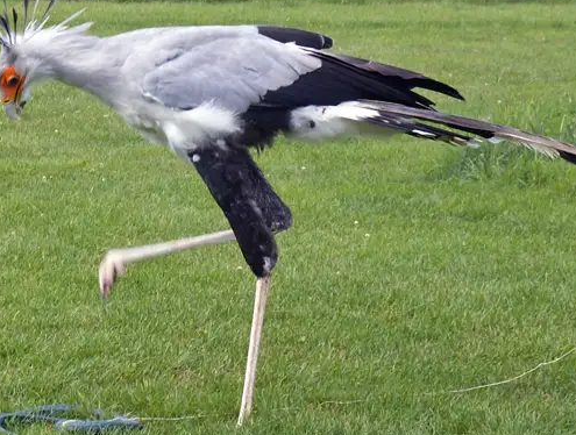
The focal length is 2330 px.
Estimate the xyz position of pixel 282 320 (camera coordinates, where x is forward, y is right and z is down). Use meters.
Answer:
(11.91, -0.03, 0.53)

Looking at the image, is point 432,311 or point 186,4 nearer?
point 432,311

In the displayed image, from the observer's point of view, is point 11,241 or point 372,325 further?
point 11,241

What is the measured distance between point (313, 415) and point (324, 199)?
683cm

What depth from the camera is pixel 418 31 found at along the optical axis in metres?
33.2

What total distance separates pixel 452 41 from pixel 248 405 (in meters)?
22.9

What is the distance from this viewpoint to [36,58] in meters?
9.56

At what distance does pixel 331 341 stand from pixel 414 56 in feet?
58.5

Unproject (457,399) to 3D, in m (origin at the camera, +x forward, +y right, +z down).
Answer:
(10.08, 0.73, 0.79)

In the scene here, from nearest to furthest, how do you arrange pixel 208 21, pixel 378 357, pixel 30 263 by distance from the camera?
pixel 378 357 < pixel 30 263 < pixel 208 21

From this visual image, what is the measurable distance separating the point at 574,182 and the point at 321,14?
18.4 metres

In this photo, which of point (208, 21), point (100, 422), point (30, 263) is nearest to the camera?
point (100, 422)

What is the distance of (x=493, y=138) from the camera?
8984 millimetres

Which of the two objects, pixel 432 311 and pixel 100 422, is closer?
pixel 100 422

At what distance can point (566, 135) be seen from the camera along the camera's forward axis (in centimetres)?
1713

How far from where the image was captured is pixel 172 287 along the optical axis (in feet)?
41.9

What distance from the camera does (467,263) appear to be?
45.3ft

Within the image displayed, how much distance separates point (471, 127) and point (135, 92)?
55.5 inches

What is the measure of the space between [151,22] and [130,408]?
22722 millimetres

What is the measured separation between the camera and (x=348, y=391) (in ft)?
33.4

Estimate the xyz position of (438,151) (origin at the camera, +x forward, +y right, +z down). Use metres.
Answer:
(19.48, 1.25, -0.55)

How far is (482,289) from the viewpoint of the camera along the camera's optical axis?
12.9 meters

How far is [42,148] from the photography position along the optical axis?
1923cm
